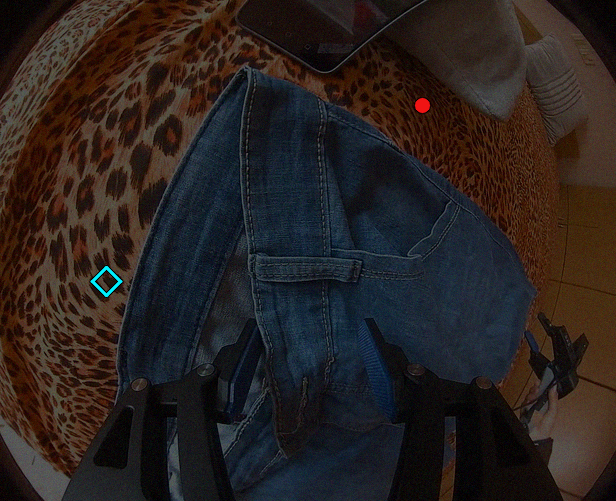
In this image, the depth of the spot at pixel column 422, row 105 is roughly 0.164 meters.
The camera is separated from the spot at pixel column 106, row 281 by 0.088 meters.
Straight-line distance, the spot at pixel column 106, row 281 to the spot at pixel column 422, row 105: 0.269 meters.
